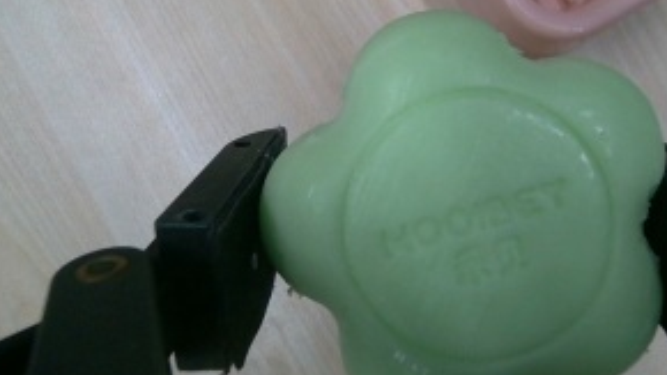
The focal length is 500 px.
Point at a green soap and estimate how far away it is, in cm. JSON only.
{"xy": [463, 228], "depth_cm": 6.9}
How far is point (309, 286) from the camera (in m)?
0.075
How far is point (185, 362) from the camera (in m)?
0.070
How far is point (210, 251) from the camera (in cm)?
6.5
